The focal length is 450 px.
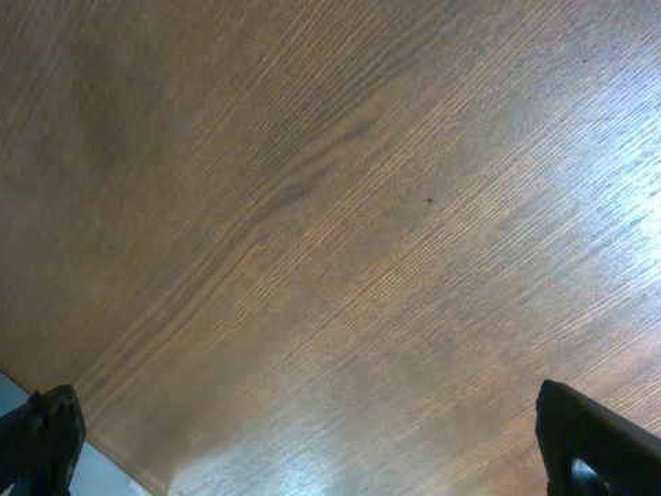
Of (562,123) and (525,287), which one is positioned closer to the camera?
(562,123)

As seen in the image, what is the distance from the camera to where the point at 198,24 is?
0.253 meters

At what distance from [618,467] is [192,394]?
334mm

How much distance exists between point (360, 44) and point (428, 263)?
139 millimetres

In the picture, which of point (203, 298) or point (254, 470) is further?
point (254, 470)

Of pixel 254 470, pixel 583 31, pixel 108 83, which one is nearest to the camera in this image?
pixel 583 31

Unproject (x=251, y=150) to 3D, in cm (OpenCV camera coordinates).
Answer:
(-5.0, -6.1, 27.7)

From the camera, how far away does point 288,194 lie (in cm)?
28.6

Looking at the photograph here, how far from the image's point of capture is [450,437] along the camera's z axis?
341 mm

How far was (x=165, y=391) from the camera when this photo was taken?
35.5 centimetres

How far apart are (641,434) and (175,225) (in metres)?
0.280

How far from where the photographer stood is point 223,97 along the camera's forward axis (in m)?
0.267

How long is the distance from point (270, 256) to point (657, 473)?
255 mm

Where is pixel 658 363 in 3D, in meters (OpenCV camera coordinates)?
(0.212, 0.074, 0.303)

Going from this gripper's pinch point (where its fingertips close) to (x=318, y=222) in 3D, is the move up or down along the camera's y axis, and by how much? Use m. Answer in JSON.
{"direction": "up", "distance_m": 0.051}

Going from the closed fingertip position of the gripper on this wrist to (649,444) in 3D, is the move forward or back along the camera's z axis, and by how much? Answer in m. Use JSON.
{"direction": "back", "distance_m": 0.026}

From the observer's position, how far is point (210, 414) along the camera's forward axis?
359 millimetres

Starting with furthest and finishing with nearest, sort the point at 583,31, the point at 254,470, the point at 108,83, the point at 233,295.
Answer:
the point at 254,470
the point at 233,295
the point at 108,83
the point at 583,31

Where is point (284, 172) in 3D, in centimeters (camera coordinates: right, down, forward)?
(-3.0, -4.7, 28.1)

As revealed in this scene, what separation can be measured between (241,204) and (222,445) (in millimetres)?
213

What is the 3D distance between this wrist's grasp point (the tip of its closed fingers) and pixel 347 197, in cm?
20.0

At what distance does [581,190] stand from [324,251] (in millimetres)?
156

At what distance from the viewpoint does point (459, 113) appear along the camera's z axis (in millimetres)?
259

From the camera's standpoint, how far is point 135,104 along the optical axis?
27.4 centimetres

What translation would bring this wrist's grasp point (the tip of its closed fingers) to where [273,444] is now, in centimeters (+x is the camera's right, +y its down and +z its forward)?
(-4.0, 12.6, 26.8)

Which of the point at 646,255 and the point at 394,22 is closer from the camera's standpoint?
the point at 394,22

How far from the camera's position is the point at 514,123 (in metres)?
0.258
